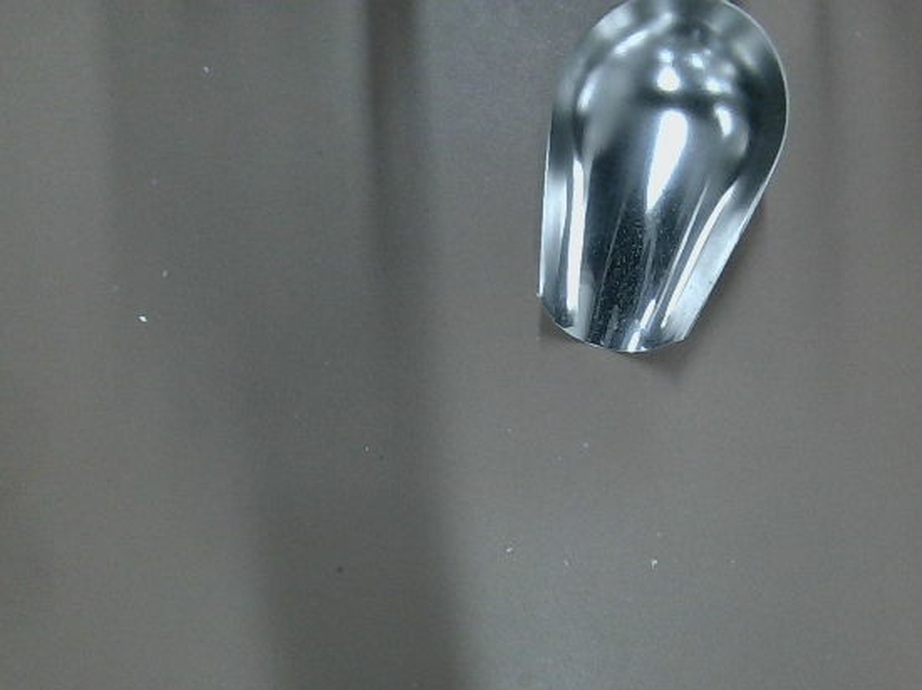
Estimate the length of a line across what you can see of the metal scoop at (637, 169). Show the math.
True span ~ 9.4 cm
Endpoints: (546, 153), (763, 192)
Span in pixels = sqrt((763 - 546)**2 + (192 - 153)**2) = 220 px
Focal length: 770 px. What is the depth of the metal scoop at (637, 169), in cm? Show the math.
Depth = focal length * true span / span in pixels = 770 * 9.4 / 220 = 32.9 cm
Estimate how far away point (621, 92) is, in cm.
32.9
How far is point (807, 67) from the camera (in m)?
0.353
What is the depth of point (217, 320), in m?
0.357
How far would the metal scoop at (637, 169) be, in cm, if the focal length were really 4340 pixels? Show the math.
Depth = focal length * true span / span in pixels = 4340 * 9.4 / 220 = 185.4 cm
